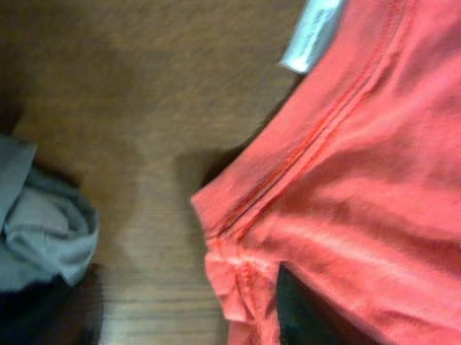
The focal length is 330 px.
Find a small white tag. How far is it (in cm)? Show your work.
Pixel: (316, 28)
Edges: (301, 17), (334, 32)
Apparent span = sqrt((334 - 301)^2 + (32 - 17)^2) = 36 px
Physical span: about 1.4 cm
Depth = focal length * physical span / apparent span = 330 * 1.4 / 36 = 12.8 cm
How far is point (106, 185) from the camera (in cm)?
15.0
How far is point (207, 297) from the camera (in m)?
0.166
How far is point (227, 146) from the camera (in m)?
0.141
